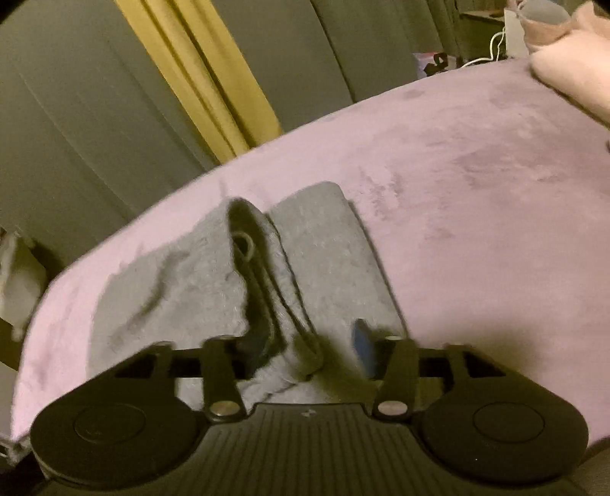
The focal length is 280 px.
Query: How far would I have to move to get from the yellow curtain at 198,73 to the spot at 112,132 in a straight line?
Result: 494mm
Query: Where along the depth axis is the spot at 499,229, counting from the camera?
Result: 244mm
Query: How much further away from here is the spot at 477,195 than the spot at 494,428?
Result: 234mm
